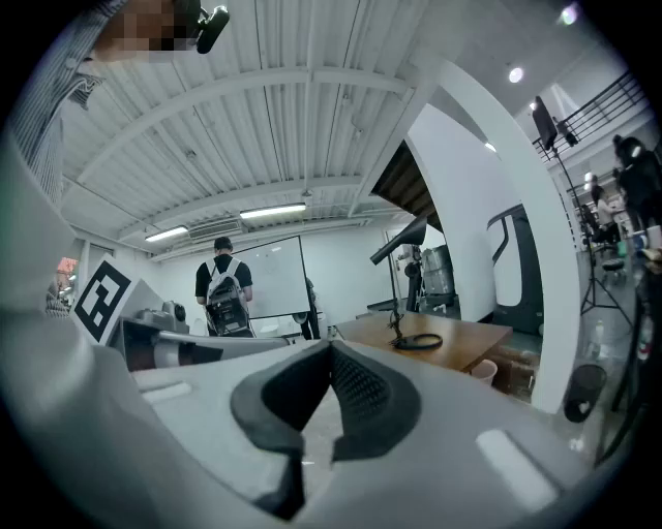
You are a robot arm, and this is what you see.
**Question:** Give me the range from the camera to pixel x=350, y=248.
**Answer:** 4101 millimetres

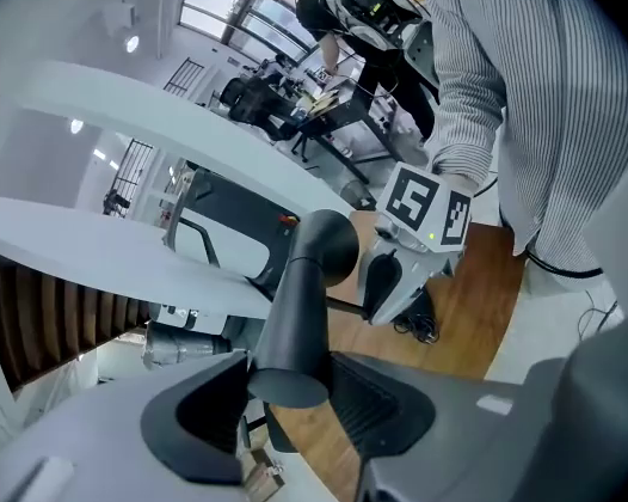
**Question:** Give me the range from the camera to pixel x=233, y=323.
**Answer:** 1822 millimetres

